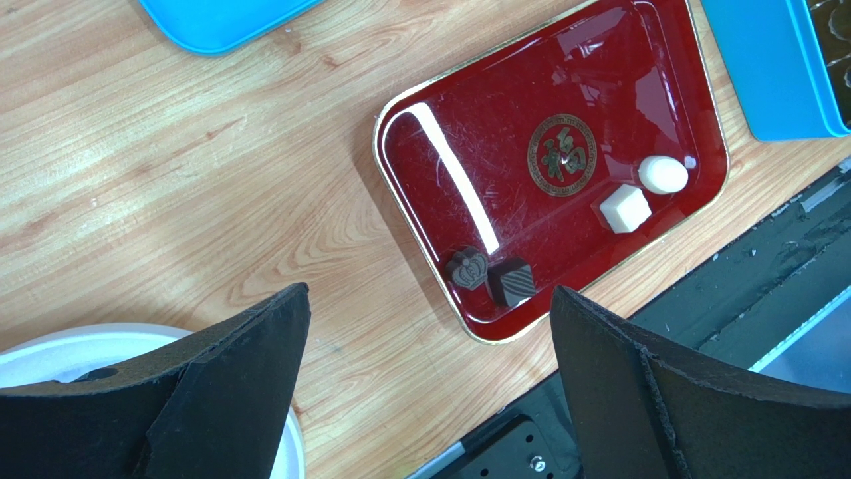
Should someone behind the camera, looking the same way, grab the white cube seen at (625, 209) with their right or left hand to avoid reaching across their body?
right
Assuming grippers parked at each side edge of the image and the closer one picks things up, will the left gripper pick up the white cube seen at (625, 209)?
no
